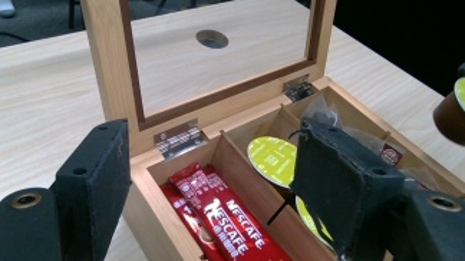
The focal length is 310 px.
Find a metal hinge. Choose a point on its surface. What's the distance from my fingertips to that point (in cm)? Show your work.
Where the fingertips would meet: at (214, 148), depth ≈ 11.4 cm
Metal hinge: at (182, 138), depth ≈ 23.1 cm
Ahead = object depth − fingertip depth = 23.1 − 11.4 = 11.7 cm
Right of the fingertips ≈ -1.3 cm
Down from the fingertips ≈ 0.0 cm
Distance = √(ahead² + right² + down²) = √(11.7² + (-1.3)² + 0.0²) = 11.8 cm
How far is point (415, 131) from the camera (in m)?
0.398
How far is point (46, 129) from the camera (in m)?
0.306
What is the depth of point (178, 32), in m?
0.214
